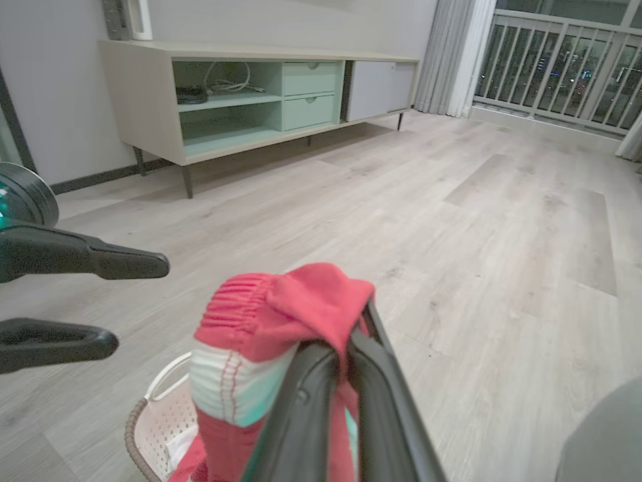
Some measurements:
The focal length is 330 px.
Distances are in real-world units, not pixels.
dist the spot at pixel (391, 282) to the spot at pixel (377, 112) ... 1.68 meters
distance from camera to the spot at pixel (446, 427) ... 0.65 meters
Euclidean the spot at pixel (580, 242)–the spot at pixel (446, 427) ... 1.19 meters
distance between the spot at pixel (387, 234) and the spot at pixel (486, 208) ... 0.64 meters
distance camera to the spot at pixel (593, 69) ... 3.22 meters
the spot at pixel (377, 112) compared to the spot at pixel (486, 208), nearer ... the spot at pixel (486, 208)
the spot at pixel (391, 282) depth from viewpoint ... 1.03 meters
